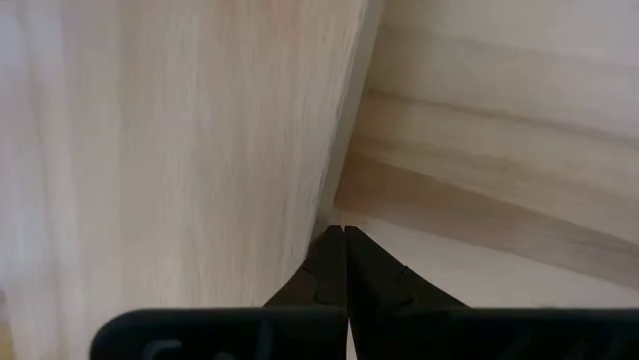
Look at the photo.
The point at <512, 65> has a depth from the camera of 9.8 cm.
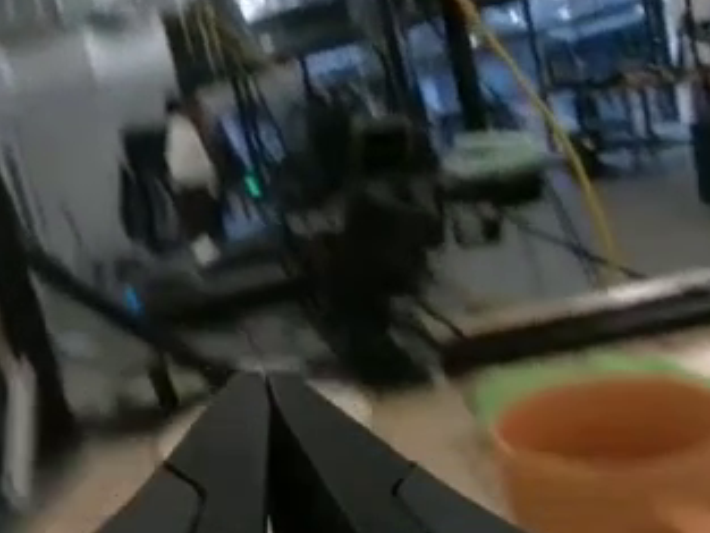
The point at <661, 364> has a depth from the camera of 63.6 cm.
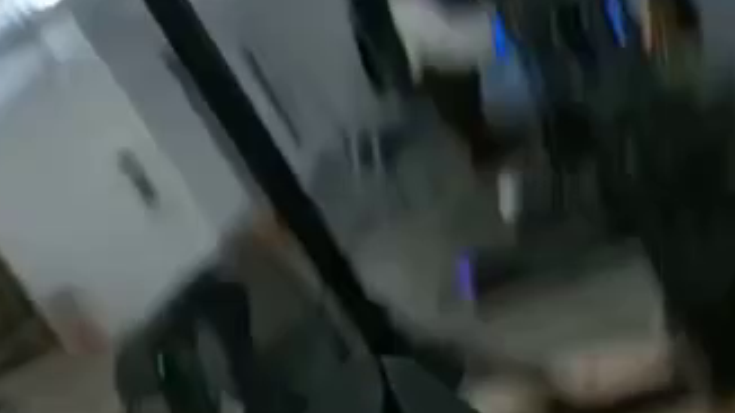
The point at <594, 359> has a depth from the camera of 100.9 cm.
